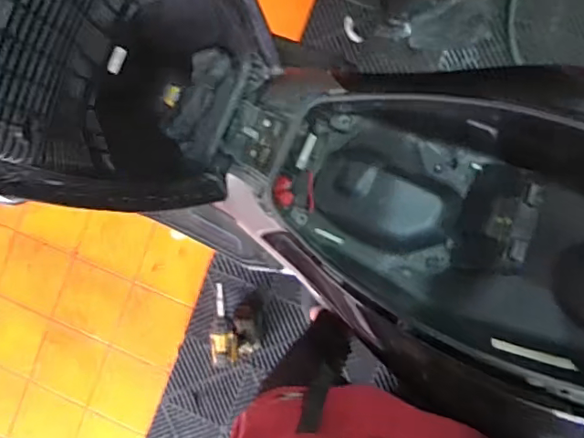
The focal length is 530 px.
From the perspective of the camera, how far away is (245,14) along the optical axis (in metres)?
0.661

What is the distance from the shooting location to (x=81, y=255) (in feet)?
5.182

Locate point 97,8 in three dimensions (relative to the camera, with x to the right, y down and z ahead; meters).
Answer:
(-0.192, -0.207, 0.520)

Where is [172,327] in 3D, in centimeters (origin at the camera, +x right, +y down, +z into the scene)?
(-34.7, 31.5, 154.1)

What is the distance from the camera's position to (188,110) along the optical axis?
737mm

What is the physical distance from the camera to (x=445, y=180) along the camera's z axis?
34.57 inches

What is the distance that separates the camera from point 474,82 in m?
1.056

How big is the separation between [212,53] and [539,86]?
25.74 inches

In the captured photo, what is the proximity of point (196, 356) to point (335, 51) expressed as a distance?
0.947 metres

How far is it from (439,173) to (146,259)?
0.968 meters

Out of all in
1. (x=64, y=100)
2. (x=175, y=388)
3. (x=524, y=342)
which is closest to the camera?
(x=64, y=100)

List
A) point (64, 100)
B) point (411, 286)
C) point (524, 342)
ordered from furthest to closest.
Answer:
point (411, 286) > point (524, 342) > point (64, 100)

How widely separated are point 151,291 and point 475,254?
1.018 metres

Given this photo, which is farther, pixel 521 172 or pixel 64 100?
pixel 521 172

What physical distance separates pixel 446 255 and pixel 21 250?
131.0 centimetres

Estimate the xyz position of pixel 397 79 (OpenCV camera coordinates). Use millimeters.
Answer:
(227, -300, 1138)

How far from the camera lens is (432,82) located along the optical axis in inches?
43.01

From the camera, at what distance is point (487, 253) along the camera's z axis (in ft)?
2.667

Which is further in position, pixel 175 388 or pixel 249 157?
pixel 175 388

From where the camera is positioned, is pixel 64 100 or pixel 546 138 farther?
pixel 546 138

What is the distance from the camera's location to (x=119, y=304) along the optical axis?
1.578 metres

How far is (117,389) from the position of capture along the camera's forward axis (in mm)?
1585

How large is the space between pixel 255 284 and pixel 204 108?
0.770 meters
